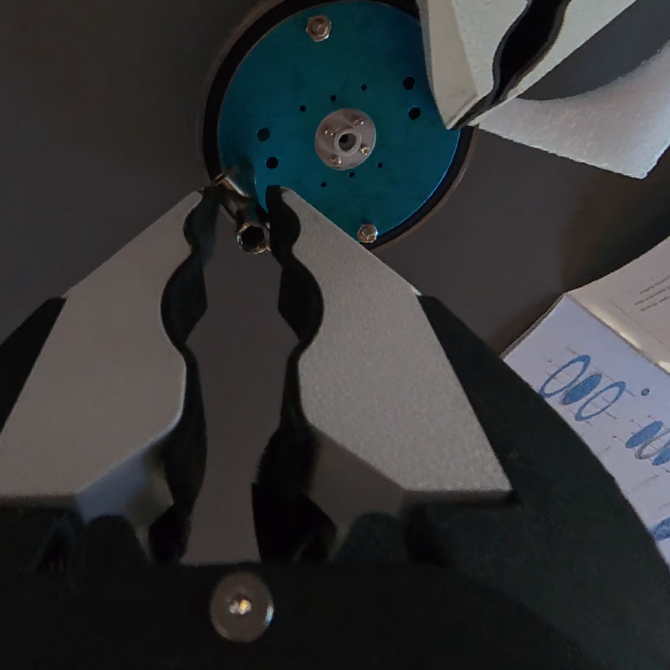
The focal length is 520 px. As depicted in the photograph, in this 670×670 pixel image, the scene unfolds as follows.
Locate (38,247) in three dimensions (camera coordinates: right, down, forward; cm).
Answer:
(-11.5, -3.5, 18.2)

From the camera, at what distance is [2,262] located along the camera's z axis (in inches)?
7.15

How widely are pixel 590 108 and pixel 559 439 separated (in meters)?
0.16

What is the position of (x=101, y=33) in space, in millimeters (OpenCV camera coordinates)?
(-75, -98, 144)

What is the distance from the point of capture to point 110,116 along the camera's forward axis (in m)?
0.16

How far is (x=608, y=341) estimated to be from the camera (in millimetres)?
292

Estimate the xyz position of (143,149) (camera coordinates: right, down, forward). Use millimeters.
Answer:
(-70, -68, 171)

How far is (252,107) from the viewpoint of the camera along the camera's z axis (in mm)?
150

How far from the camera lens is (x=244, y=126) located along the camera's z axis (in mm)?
153

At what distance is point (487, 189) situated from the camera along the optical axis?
0.22 meters

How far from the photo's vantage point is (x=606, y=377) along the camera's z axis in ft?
1.01

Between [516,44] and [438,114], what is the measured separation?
0.118 feet

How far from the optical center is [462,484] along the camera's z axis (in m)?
0.07

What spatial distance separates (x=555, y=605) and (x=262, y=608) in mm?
30

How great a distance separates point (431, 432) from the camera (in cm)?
7.8
